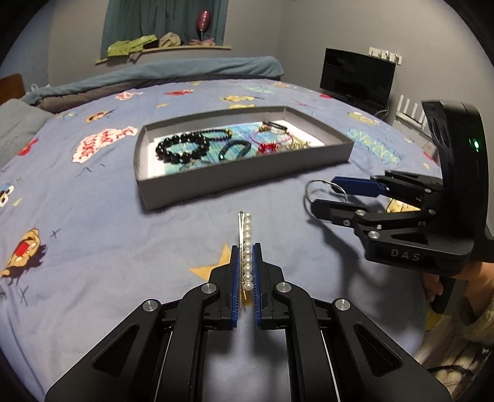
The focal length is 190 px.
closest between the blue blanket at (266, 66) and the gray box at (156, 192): the gray box
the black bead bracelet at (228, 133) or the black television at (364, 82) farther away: the black television
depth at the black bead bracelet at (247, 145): 272 millimeters
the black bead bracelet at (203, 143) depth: 265 millimeters
